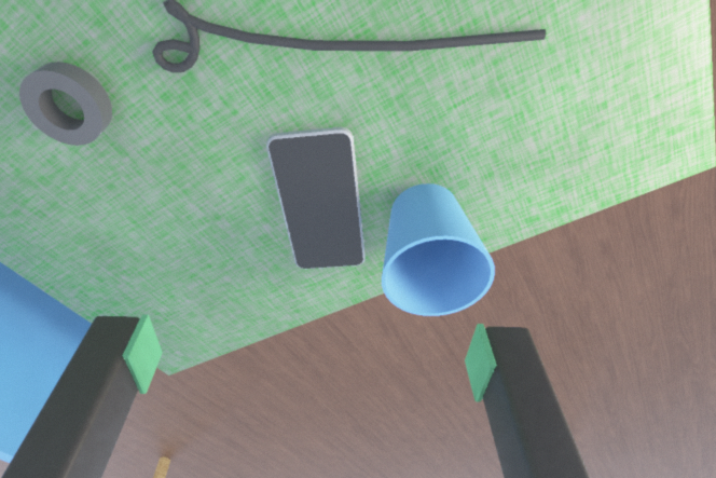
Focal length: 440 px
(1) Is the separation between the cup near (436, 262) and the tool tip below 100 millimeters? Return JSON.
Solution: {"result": false}
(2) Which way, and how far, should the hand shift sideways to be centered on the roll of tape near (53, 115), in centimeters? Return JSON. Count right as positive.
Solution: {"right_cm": -21.8}
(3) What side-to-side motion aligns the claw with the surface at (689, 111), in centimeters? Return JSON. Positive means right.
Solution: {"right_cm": 27.5}
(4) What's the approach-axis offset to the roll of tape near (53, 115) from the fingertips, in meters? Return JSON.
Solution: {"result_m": 0.250}
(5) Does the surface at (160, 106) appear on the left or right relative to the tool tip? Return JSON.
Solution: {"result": "left"}
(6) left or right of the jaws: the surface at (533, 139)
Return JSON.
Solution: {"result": "right"}
